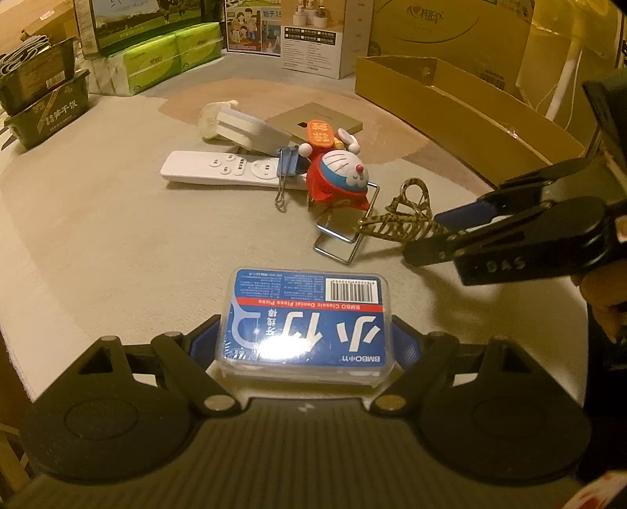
For which would a laser rangefinder at the camera measure a shorter light flight time: the blue label at pixel (308, 318) or the white remote at pixel (214, 168)?
Answer: the blue label
Scanning the photo from top to bottom, do you reach the blue label at pixel (308, 318) after the white remote at pixel (214, 168)?
Answer: yes
At a constant speed, which of the blue label at pixel (308, 318) or the white remote at pixel (214, 168) would the camera reach sooner if heading straight for it?
Answer: the blue label
